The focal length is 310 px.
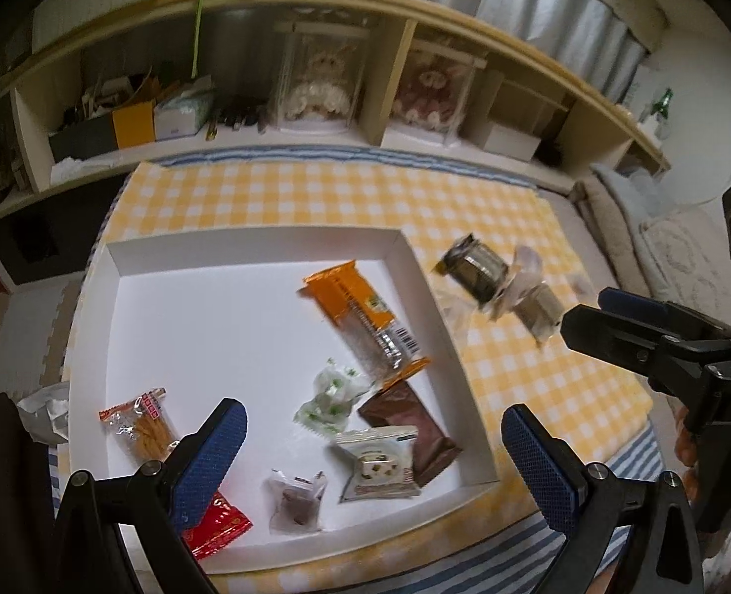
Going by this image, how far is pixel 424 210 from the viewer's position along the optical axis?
0.430 m

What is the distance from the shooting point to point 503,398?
30.2cm

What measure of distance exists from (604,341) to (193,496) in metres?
0.147

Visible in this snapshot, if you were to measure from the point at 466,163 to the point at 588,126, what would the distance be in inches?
22.03

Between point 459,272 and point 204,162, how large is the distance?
0.398 meters

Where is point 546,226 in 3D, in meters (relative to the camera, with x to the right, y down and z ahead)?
(0.346, -0.140, 0.505)

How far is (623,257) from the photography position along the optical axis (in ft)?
1.699

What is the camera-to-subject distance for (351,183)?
42.2 centimetres

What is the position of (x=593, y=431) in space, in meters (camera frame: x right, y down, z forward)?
(0.292, 0.168, 0.284)

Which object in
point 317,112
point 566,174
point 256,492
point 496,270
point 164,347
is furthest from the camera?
point 566,174

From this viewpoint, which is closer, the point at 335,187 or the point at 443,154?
the point at 335,187

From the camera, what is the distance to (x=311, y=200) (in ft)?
1.267

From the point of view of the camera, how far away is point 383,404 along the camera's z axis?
0.828 feet

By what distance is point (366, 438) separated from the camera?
0.213 meters

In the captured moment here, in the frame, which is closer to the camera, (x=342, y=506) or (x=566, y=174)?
(x=342, y=506)

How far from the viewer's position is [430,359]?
28.6 centimetres

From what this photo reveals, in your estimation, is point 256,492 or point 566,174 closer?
point 256,492

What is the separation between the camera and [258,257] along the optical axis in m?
0.303

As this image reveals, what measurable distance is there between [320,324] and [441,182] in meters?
0.331

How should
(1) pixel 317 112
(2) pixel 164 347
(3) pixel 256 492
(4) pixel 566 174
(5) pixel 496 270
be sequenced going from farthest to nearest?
1. (4) pixel 566 174
2. (1) pixel 317 112
3. (5) pixel 496 270
4. (2) pixel 164 347
5. (3) pixel 256 492

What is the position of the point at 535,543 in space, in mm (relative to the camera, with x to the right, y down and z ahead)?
(171, 246, 197)

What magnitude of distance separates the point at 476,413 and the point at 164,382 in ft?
0.874

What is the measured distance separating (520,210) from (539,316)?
0.245 metres
